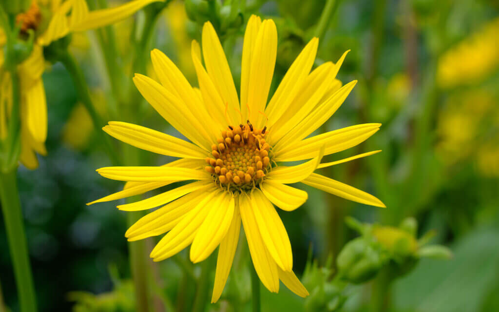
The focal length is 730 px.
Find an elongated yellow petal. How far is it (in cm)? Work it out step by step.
Position in the image: (151, 174)
Edge pixels: (96, 170), (207, 175)
Span in pixels = sqrt((207 - 96)^2 + (175 - 170)^2) = 111 px
Actual span: about 2.7 cm
Depth = focal length * actual span / span in pixels = 730 * 2.7 / 111 = 17.8 cm
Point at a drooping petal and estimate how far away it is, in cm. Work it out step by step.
Position in the image: (153, 140)
Edge pixels: (105, 126), (205, 155)
Span in pixels = sqrt((205 - 105)^2 + (155 - 126)^2) = 104 px
Actual span: about 2.7 cm
Depth = focal length * actual span / span in pixels = 730 * 2.7 / 104 = 19.0 cm
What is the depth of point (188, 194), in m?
0.19
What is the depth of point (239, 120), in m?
0.21
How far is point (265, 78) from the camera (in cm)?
19.4
